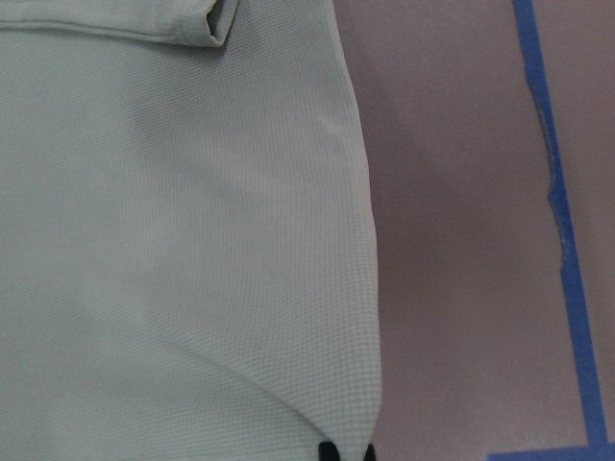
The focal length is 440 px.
Prompt: What's the camera's distance to the spot at 84,68? Roughly is fine. Answer in a sentence.
Response: Looking through the camera, the spot at 84,68 is about 278 millimetres away.

Prompt: What is the distance between the camera and the spot at 456,184? Roughly is fine. Tell me briefly.
Response: The depth of the spot at 456,184 is 247 millimetres.

Prompt: How far does the spot at 412,65 lie from the point of view of this shot? Roughly is fine. Answer in a sentence.
Response: The estimated depth of the spot at 412,65 from the camera is 249 millimetres.

Prompt: What's the as-the-crow-flies distance from the spot at 559,235 to the spot at 84,68? Roughly is fine. Answer in a sentence.
Response: The spot at 559,235 and the spot at 84,68 sit about 298 millimetres from each other.

Prompt: Straight-line distance, the spot at 412,65 to the spot at 419,379? Roughly is fine. Answer in a sentence.
Response: The actual distance between the spot at 412,65 and the spot at 419,379 is close to 178 millimetres.

Prompt: What's the as-the-crow-flies distance from the spot at 456,184 to the spot at 21,280? Roughly is fine. Answer in a sentence.
Response: The spot at 456,184 and the spot at 21,280 sit about 276 millimetres from each other.

Prompt: In this picture, how far from the camera is the spot at 559,235? Roughly is fine. Answer in a sentence.
Response: Measured from the camera, the spot at 559,235 is 238 millimetres away.

